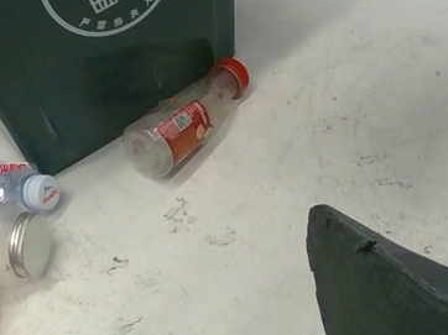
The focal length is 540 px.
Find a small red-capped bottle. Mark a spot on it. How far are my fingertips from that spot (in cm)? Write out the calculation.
Where the fingertips would meet: pixel (146, 213), depth ≈ 14.9 cm
Small red-capped bottle: pixel (166, 136), depth ≈ 47.2 cm
Ahead = object depth − fingertip depth = 47.2 − 14.9 = 32.3 cm
Right of the fingertips ≈ 0.6 cm
Down from the fingertips ≈ -3.1 cm
Total distance = √(ahead² + right² + down²) = √(32.3² + 0.6² + (-3.1)²) = 32.5 cm
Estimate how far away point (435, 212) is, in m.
0.435
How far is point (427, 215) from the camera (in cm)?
43.4
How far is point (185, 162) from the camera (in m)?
0.521
